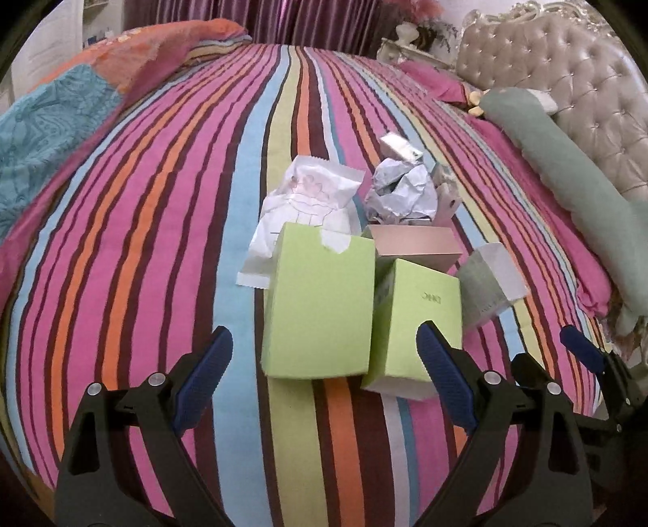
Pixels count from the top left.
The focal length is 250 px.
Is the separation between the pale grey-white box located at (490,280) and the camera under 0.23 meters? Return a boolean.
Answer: True
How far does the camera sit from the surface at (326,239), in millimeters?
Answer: Approximately 136 millimeters.
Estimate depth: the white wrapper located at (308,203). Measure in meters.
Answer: Approximately 0.192 meters.
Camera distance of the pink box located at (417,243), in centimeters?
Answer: Approximately 18.3 centimeters.
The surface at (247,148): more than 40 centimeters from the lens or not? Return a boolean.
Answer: False
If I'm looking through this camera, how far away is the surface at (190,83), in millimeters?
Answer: Approximately 407 millimeters.
